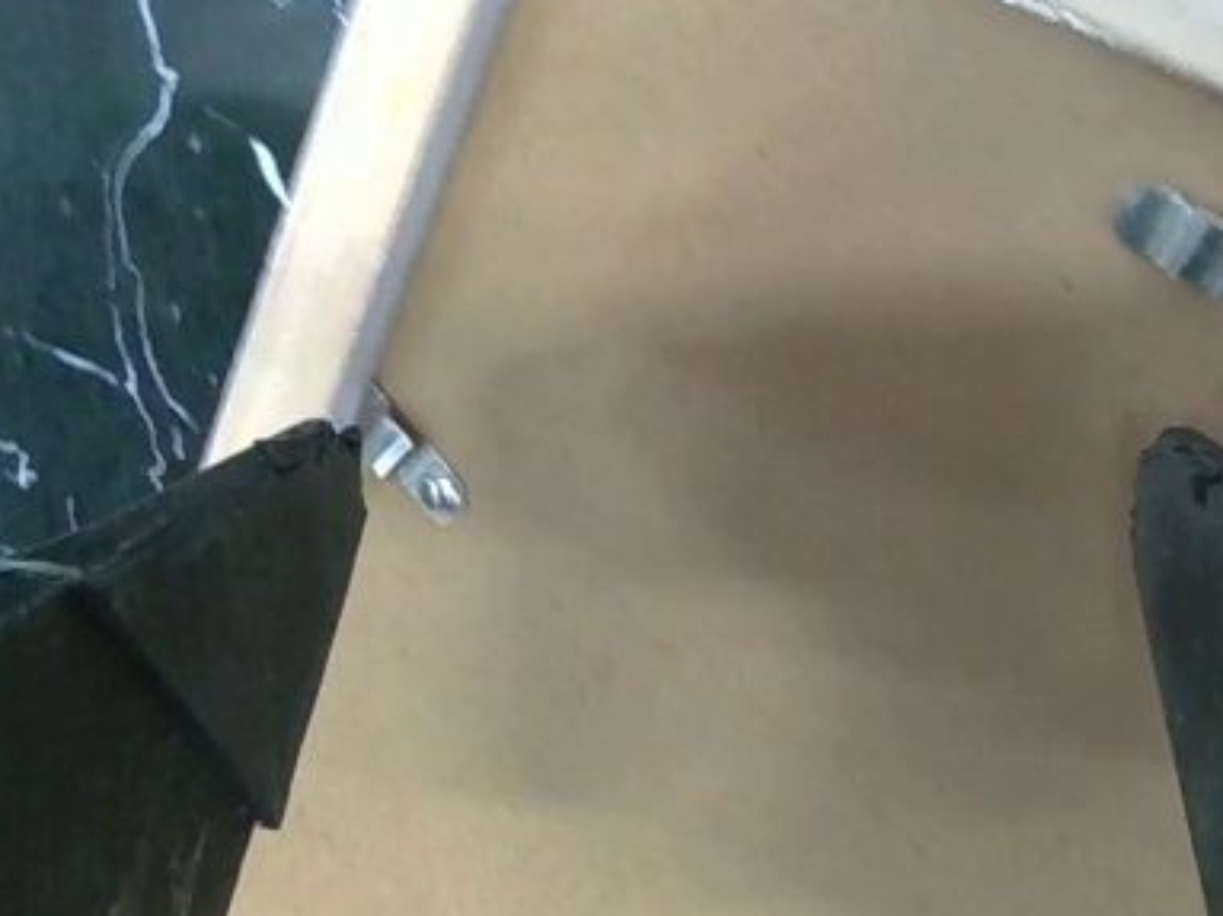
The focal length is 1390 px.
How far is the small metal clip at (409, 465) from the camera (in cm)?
19.3
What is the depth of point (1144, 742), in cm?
16.5
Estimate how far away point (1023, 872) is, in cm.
17.2
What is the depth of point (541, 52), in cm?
17.0
